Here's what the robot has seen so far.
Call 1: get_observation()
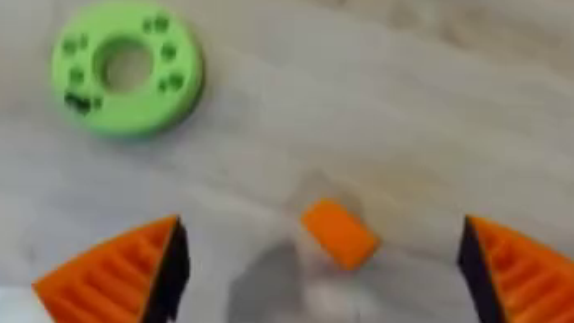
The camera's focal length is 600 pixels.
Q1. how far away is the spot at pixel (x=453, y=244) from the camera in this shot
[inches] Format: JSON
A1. {"answer_in": 14.2}

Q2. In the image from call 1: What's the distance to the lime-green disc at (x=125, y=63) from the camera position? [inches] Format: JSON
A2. {"answer_in": 15.2}

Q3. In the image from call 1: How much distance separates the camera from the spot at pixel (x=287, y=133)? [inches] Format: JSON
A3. {"answer_in": 14.8}

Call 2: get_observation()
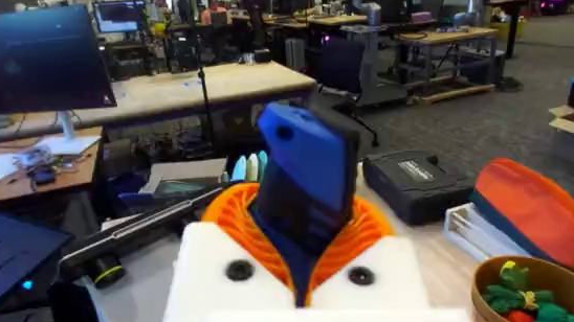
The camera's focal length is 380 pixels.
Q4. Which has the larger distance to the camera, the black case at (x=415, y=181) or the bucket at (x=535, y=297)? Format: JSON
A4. {"answer": "black case"}

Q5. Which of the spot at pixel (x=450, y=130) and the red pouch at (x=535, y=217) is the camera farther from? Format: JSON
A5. {"answer": "spot at pixel (x=450, y=130)"}

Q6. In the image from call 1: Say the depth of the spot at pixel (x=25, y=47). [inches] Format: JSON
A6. {"answer_in": 15.6}

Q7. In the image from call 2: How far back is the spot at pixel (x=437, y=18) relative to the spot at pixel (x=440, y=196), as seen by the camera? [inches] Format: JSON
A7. {"answer_in": 169.3}

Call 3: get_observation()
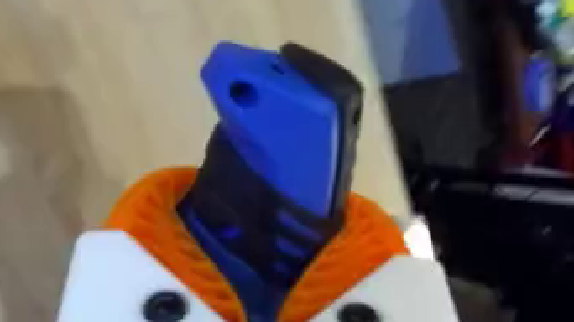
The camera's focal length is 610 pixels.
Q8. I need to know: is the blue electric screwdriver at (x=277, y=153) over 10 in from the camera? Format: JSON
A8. {"answer": false}

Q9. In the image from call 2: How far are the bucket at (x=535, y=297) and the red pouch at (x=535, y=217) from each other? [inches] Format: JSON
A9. {"answer_in": 5.9}

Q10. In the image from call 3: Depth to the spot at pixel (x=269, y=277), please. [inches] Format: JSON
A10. {"answer_in": 6.6}

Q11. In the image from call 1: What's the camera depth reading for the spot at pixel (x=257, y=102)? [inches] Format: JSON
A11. {"answer_in": 15.0}

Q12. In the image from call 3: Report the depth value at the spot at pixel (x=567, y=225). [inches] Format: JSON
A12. {"answer_in": 80.1}

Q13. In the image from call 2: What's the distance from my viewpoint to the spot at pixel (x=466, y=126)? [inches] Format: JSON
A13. {"answer_in": 141.2}

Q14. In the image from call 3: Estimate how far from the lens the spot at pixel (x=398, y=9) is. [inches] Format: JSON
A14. {"answer_in": 56.7}

